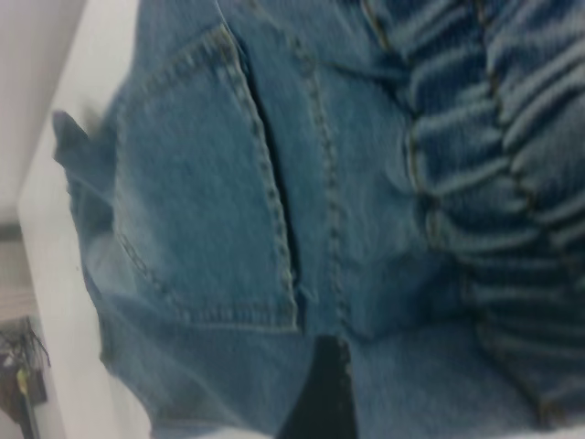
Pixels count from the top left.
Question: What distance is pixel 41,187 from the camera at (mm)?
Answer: approx. 778 mm

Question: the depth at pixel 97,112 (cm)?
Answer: approx. 51.2 cm

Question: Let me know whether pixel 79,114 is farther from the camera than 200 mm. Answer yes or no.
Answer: yes

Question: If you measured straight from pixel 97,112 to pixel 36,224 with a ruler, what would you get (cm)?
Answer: approx. 42.5 cm

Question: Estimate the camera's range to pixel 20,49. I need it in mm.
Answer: approx. 569 mm

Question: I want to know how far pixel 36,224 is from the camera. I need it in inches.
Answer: approx. 34.0 in

